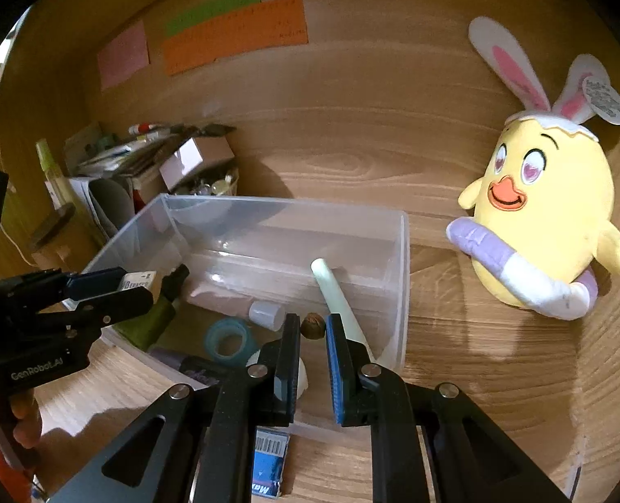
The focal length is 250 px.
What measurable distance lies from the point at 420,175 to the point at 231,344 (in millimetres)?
268

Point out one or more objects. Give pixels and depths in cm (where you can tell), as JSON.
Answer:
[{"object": "small brown nut", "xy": [313, 325], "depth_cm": 12.0}, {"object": "blue packet", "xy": [269, 464], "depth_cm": 11.4}, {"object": "pale green stick", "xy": [338, 299], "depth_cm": 19.7}, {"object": "clear plastic bin", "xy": [402, 275]}, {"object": "blue tape roll", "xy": [228, 340], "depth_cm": 17.9}]

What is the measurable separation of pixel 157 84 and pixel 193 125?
0.325 feet

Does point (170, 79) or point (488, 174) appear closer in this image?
point (488, 174)

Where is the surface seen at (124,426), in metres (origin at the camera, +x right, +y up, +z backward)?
(-0.156, -0.144, -0.129)

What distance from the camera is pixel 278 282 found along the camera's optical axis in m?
0.238

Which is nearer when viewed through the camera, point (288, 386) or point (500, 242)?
point (288, 386)

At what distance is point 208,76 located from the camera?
9.76 inches

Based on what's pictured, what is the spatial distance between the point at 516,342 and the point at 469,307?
6.0cm

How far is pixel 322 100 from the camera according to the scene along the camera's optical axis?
0.246 meters

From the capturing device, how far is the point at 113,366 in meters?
0.172

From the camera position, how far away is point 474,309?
193 millimetres

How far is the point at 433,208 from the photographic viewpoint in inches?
11.48

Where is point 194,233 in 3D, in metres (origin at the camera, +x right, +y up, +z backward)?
(-0.134, 0.022, -0.271)

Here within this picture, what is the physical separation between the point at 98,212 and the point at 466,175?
0.445 metres

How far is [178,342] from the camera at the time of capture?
18.3 centimetres

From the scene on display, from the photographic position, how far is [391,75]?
20.6cm

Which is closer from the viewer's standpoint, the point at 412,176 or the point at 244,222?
the point at 244,222
